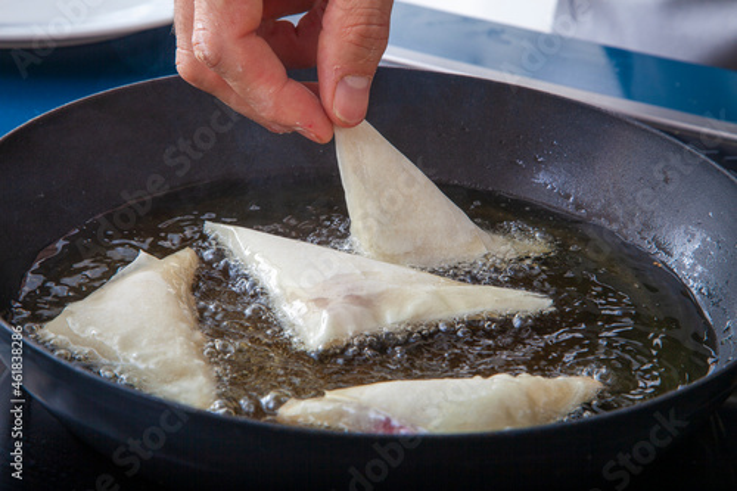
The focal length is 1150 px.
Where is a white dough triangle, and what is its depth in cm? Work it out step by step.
Pixel: (355, 288)
Edges: (205, 229), (550, 305)
Span in the image = sqrt((550 - 205)^2 + (305 - 229)^2) = 353 px
Actual span: about 12.0 cm
Depth = focal length * actual span / span in the image = 1150 * 12.0 / 353 = 39.1 cm
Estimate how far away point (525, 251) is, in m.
0.429
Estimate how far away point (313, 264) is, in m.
0.400
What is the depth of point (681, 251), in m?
0.435
